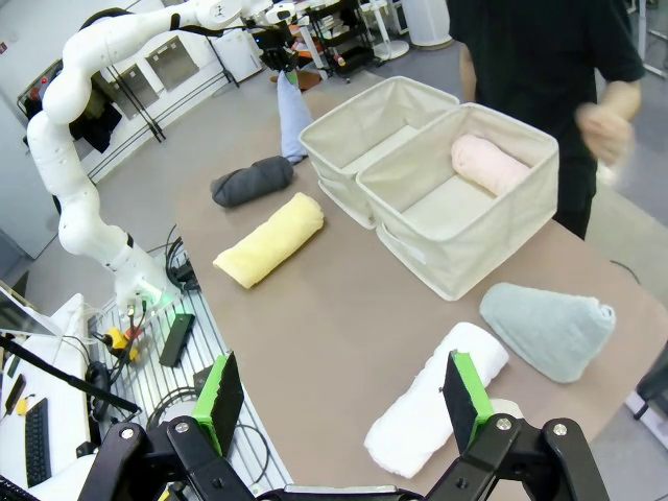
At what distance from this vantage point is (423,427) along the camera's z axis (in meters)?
0.412

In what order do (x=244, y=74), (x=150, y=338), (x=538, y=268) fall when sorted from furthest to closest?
(x=244, y=74) → (x=150, y=338) → (x=538, y=268)

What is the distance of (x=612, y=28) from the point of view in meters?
0.418

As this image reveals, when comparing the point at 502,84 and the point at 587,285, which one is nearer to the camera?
the point at 587,285

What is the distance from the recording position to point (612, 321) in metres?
0.278

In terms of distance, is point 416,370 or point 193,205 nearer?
point 416,370

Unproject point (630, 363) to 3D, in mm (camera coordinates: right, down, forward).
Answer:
(420, 148, 403)

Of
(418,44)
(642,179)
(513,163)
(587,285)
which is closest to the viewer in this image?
(587,285)

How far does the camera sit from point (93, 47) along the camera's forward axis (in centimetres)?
60.3

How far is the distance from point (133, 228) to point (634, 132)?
372.2 centimetres

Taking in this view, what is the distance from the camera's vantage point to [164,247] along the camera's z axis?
1203 millimetres

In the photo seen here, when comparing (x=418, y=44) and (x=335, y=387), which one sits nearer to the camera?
(x=335, y=387)

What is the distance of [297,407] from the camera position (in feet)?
1.827

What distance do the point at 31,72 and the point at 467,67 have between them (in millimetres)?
4258

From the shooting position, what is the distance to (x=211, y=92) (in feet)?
13.124

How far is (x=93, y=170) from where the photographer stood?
3.754m

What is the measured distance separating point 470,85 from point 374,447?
808mm

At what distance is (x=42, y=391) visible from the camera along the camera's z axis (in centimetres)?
91.7

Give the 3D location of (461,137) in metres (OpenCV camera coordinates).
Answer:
(0.244, -0.234, 0.671)

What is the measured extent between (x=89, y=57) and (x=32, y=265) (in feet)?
14.001

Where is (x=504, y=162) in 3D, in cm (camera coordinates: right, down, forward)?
(29.7, -16.9, 60.0)

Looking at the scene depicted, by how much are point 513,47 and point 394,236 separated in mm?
442

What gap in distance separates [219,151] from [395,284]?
277.2cm
